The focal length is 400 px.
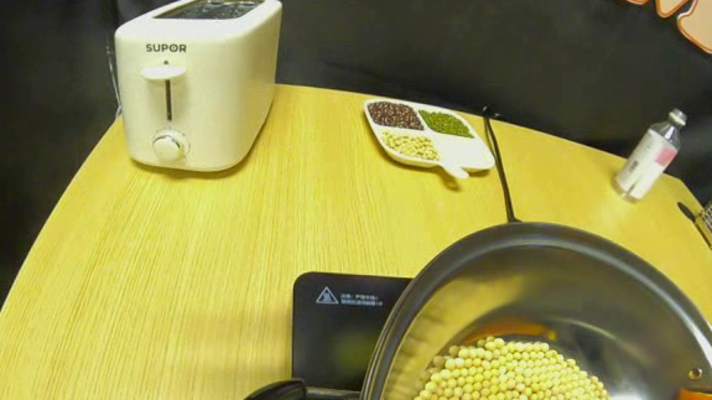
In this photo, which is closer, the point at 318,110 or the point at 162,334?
the point at 162,334

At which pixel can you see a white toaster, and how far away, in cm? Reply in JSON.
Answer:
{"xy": [197, 81], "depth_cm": 30.1}

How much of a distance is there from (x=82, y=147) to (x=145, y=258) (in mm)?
388

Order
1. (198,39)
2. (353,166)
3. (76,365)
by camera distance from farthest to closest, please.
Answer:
(353,166) → (198,39) → (76,365)

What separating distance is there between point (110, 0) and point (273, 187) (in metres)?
0.46

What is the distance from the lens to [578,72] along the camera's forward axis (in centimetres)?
55.5

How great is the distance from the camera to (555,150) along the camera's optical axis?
0.60m

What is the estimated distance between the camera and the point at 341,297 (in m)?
0.24

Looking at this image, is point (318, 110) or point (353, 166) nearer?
point (353, 166)

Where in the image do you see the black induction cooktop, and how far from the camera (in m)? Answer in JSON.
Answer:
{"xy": [342, 313], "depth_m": 0.230}

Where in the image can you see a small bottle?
[649, 155]

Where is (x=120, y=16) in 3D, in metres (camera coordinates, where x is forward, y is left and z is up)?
(0.486, 0.351, 0.352)

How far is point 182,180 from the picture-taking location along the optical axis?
36.8cm

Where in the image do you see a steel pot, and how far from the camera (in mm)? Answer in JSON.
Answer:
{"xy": [565, 301], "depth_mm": 219}

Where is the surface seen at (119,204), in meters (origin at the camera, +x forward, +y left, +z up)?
(0.326, 0.221, 0.002)

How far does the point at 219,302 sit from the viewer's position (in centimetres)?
26.8

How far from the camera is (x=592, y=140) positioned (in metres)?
0.65

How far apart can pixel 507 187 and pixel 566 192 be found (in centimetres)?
11.6

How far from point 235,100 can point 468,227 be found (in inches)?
10.34

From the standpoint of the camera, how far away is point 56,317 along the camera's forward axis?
0.725 ft

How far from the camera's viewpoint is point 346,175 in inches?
16.53
